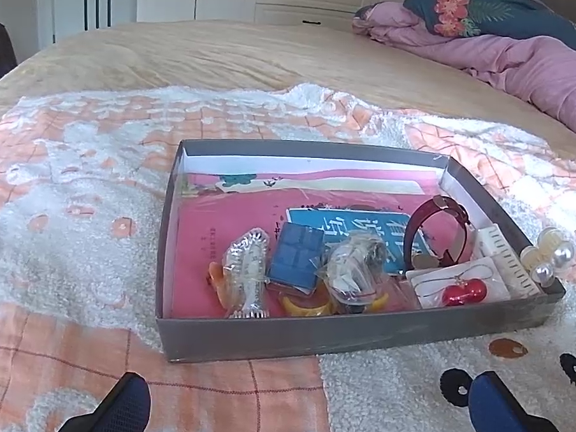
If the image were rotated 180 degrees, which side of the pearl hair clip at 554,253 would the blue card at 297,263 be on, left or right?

right

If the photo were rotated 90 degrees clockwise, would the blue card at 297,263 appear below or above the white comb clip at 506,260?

above

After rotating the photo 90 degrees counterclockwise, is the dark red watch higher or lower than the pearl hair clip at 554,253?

lower

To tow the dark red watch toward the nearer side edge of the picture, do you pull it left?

no

